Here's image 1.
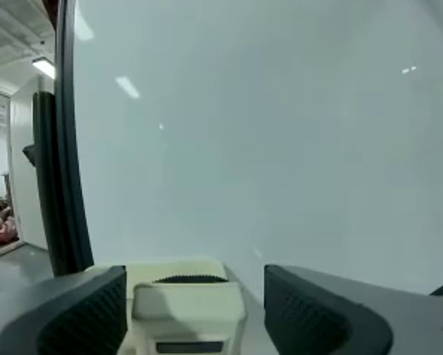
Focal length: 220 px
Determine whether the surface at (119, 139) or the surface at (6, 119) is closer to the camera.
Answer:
the surface at (119, 139)
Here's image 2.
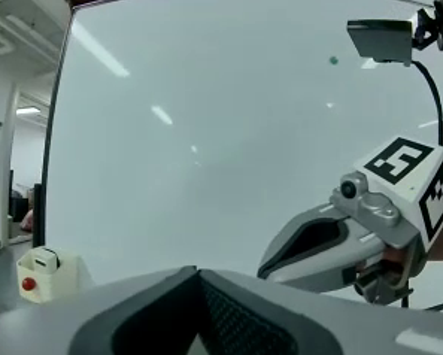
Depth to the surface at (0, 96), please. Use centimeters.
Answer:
roughly 181.4 centimetres
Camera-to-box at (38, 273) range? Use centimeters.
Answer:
roughly 38.3 centimetres
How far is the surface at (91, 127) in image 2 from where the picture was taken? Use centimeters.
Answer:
roughly 49.7 centimetres
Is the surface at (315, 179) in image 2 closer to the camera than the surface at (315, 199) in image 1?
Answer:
no
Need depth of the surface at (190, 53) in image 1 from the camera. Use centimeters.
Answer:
roughly 19.4 centimetres
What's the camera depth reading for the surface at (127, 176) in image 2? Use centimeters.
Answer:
roughly 48.9 centimetres
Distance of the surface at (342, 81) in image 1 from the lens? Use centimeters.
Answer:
roughly 21.9 centimetres
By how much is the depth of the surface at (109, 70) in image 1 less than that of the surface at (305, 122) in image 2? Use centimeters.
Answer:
29.7 centimetres
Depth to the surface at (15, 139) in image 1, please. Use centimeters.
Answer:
roughly 209.5 centimetres
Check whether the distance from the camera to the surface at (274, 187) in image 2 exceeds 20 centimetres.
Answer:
yes
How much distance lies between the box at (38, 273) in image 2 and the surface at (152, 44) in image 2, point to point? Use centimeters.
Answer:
roughly 61.7 centimetres
